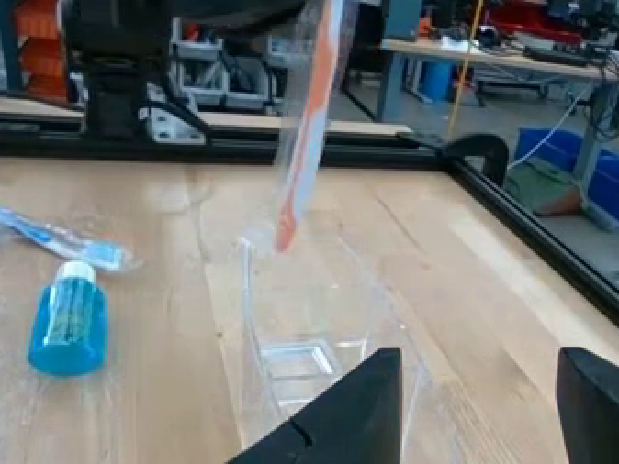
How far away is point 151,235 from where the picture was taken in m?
0.50

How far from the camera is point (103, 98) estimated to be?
618 millimetres

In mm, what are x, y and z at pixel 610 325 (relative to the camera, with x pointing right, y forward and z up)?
(239, 437, -74)

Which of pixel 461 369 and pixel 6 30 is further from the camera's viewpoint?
pixel 6 30

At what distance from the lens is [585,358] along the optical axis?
9.1cm

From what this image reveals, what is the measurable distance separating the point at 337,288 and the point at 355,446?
1.267 ft

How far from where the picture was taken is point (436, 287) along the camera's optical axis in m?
0.47

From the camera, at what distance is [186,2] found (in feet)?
0.92

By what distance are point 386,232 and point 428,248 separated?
45 millimetres

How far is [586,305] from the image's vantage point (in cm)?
46.2

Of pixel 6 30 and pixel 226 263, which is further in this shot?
pixel 6 30

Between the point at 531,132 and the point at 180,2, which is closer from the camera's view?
the point at 180,2

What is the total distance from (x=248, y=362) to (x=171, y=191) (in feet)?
0.85

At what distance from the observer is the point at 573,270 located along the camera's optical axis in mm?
495

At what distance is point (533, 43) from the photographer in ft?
8.59

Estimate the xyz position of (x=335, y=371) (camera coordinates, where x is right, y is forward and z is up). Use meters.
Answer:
(0.016, 0.364, -0.086)

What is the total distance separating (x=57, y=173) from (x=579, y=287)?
478 millimetres
